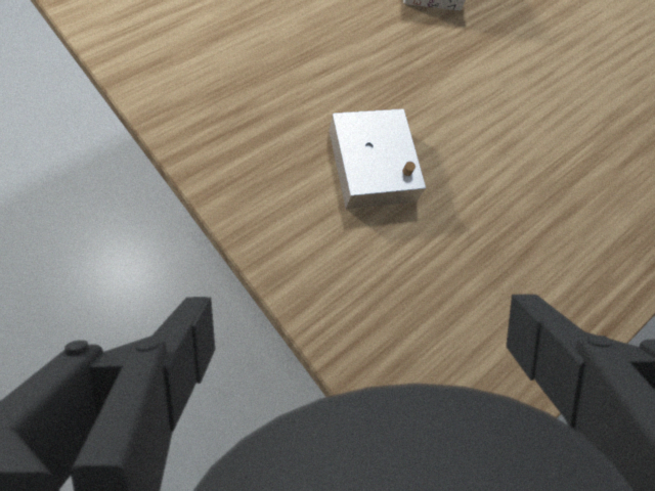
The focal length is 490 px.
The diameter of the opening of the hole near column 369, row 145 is 0.8 cm.
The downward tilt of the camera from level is 67 deg.
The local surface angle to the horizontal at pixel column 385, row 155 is 0 deg.
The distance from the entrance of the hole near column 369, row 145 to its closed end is 0.3 cm.
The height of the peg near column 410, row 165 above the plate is 0.9 cm.
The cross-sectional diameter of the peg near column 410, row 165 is 0.9 cm.
